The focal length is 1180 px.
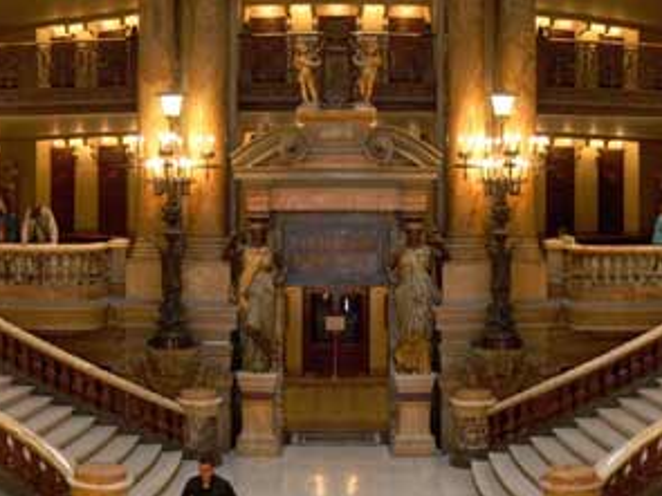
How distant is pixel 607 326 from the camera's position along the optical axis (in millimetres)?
19134

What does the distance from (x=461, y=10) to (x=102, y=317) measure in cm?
790

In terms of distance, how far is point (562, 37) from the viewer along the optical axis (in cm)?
2347

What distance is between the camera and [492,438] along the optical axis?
16533mm

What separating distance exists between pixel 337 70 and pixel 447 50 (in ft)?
9.63

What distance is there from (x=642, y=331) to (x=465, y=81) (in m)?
5.07

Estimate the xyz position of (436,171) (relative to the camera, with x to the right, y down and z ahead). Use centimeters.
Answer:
(155, -112, 1726)

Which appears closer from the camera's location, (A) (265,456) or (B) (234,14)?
(A) (265,456)

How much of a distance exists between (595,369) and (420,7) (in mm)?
9661

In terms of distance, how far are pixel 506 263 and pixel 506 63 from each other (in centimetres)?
387

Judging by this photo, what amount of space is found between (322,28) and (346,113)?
20.4 ft

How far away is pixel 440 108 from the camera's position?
20618mm

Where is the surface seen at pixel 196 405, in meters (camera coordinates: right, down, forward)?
(-1.82, 2.12, 15.93)

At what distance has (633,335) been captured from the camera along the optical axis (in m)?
19.7

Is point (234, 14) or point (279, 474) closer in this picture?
point (279, 474)

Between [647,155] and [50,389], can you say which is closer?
[50,389]

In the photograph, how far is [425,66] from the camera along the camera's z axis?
21027 mm

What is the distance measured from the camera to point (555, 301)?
63.7 ft

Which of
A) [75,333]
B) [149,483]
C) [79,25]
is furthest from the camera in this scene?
[79,25]

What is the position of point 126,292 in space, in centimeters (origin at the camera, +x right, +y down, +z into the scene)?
(-346, 76, 2003)

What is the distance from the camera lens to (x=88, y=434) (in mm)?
16389

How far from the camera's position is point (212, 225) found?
65.5 ft

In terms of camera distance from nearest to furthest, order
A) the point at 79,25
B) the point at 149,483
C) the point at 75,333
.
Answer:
1. the point at 149,483
2. the point at 75,333
3. the point at 79,25
